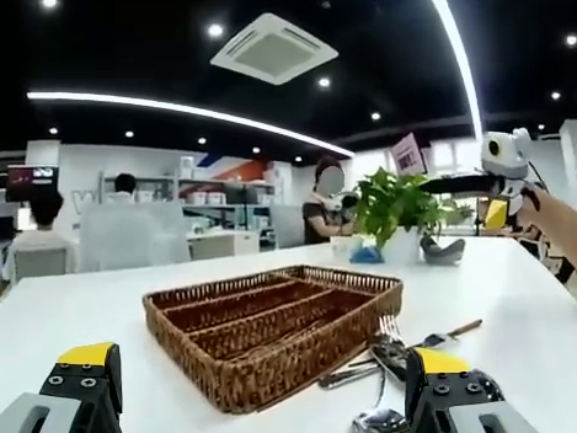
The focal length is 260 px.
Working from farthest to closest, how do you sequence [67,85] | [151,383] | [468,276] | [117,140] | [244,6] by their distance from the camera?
[117,140], [67,85], [244,6], [468,276], [151,383]

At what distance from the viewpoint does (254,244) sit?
3177 mm

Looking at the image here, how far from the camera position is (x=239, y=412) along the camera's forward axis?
167 mm

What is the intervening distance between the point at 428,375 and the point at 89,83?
3480mm

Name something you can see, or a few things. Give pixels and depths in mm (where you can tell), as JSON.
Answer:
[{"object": "white table", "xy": [548, 311]}, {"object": "empty wicker tray", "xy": [271, 329], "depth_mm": 297}]

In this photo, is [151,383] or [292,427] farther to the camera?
[151,383]

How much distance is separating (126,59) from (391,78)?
3084 millimetres

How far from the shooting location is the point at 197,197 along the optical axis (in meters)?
4.01

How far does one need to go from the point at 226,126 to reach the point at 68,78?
2.79 meters

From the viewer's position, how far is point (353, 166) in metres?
5.33

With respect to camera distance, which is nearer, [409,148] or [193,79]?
[409,148]

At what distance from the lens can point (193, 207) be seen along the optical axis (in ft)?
12.95

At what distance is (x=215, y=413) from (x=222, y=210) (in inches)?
158.38

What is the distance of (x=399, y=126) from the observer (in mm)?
4202

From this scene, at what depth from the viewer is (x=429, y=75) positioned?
2.58 metres

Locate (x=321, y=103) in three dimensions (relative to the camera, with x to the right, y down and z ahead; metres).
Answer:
(0.509, -1.645, 3.540)

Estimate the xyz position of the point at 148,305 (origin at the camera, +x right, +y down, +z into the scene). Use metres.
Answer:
(-0.186, 0.120, 0.297)

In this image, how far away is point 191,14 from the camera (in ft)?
5.22
